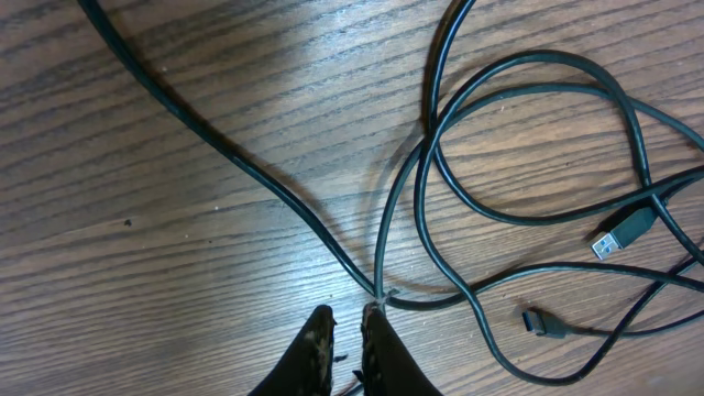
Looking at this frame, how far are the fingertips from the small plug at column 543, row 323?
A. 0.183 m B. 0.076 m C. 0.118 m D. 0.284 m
A
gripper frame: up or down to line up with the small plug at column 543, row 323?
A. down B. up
A
